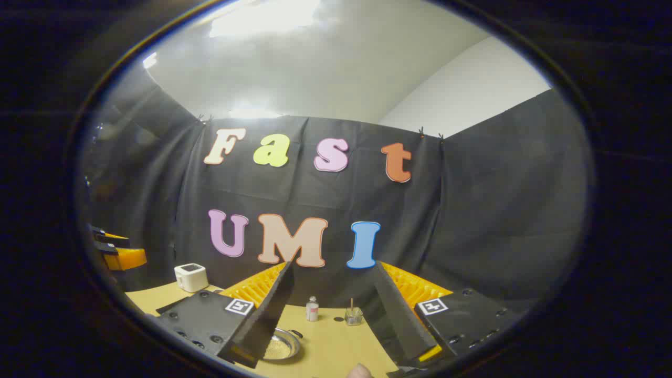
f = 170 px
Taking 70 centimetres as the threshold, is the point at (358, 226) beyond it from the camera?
Yes

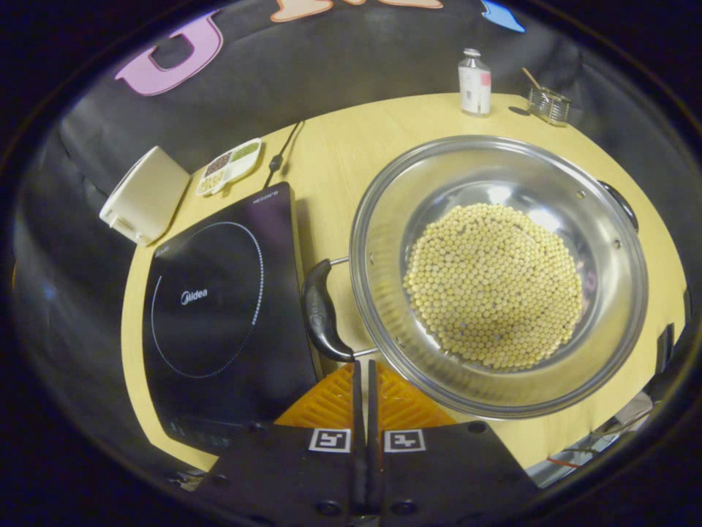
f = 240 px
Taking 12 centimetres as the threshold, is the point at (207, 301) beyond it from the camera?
Yes

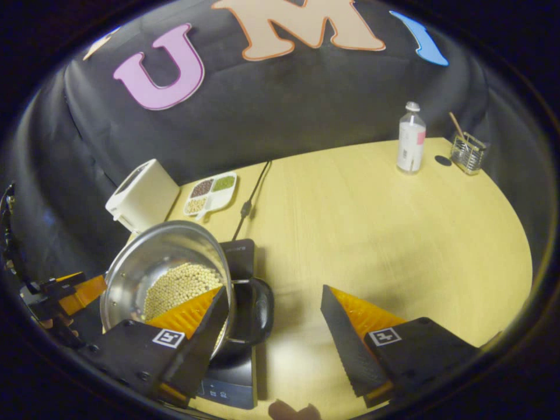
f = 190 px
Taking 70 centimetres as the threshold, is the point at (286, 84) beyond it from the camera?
No

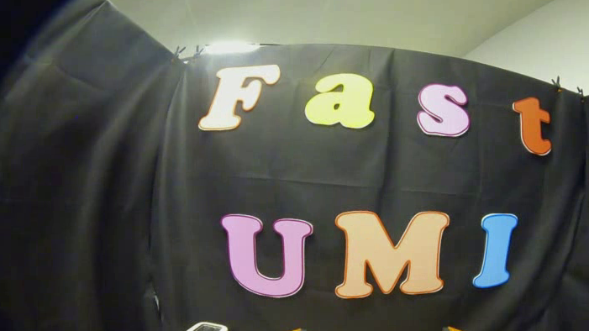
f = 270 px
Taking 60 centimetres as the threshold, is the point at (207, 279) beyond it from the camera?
Yes

